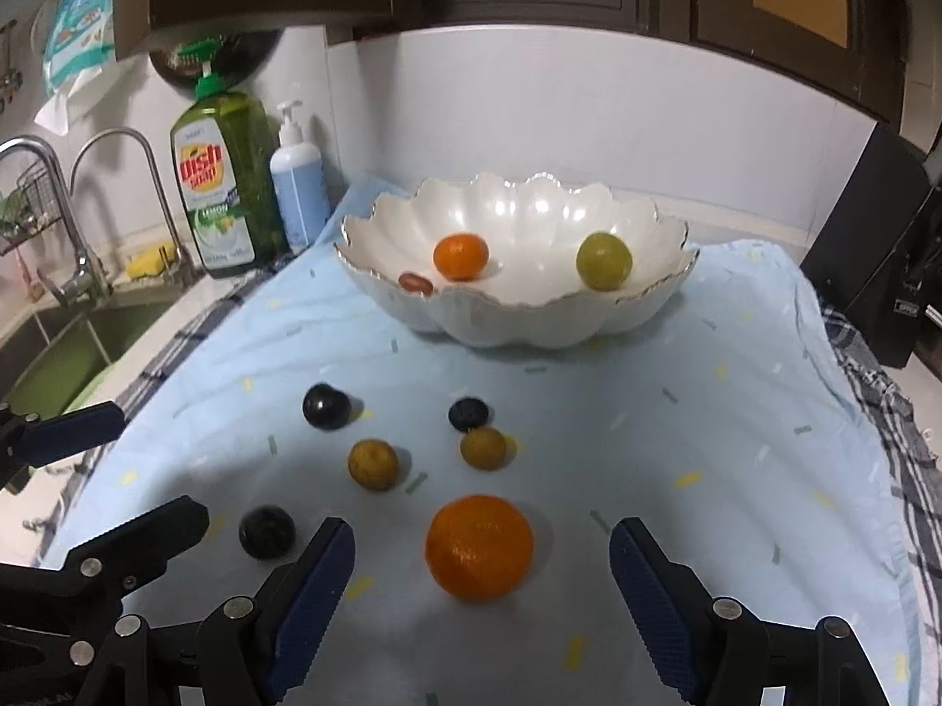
If you scatter-plot the objects' pixel coordinates on matplotlib's default y-up axes without inverting them, which of the orange @ x=477, y=548 or the green fruit @ x=603, y=261 is plotted higher?
the orange
If the camera's near clipping plane were pushed steadily outward, which of the orange @ x=477, y=548 or the green fruit @ x=603, y=261 would get clipped first?
the orange
If this were one lens of a stereo pair, which would show the smaller disparity between left and right images: the green fruit @ x=603, y=261 or the orange @ x=477, y=548?
the green fruit
